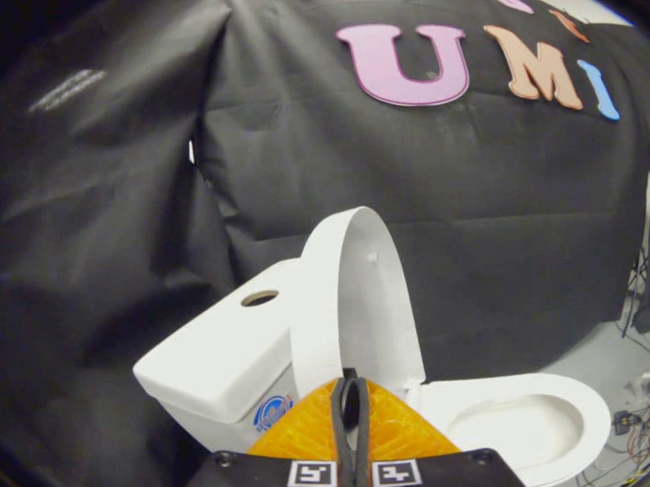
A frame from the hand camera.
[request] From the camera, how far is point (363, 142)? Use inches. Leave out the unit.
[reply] 23.0
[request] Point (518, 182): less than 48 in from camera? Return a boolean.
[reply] True
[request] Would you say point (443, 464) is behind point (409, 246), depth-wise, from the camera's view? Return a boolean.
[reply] False
